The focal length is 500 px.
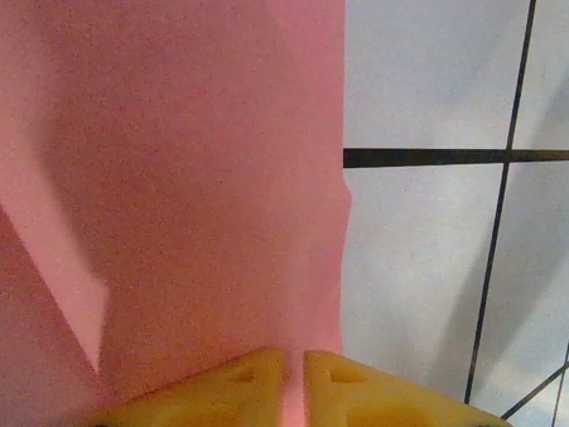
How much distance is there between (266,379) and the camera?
7.9 cm

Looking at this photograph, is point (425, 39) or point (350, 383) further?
point (425, 39)

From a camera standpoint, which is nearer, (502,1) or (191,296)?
(191,296)

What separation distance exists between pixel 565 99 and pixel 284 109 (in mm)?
131

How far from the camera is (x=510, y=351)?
0.18 m

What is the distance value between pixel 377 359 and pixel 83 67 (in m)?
0.09

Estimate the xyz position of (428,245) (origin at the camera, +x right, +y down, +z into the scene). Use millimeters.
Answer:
(36, 8, 126)

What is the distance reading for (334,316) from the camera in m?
0.10

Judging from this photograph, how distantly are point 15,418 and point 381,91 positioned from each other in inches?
3.26

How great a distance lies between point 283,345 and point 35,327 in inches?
1.77

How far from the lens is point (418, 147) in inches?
4.48

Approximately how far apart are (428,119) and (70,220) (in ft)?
0.27

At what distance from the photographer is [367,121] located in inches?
3.92

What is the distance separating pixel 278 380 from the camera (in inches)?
3.10

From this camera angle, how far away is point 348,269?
0.348 feet

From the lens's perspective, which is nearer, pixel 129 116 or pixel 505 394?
pixel 129 116

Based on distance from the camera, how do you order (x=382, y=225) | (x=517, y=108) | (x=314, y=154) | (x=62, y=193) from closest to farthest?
1. (x=62, y=193)
2. (x=314, y=154)
3. (x=382, y=225)
4. (x=517, y=108)

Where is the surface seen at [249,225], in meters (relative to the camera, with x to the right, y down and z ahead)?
(-0.006, 0.002, 0.082)

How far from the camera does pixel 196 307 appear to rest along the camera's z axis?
0.258 ft

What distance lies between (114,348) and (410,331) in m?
0.08

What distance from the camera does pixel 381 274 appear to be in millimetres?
115

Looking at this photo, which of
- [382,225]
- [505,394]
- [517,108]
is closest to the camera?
[382,225]

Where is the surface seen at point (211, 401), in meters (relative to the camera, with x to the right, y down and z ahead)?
(-0.010, 0.027, 0.073)
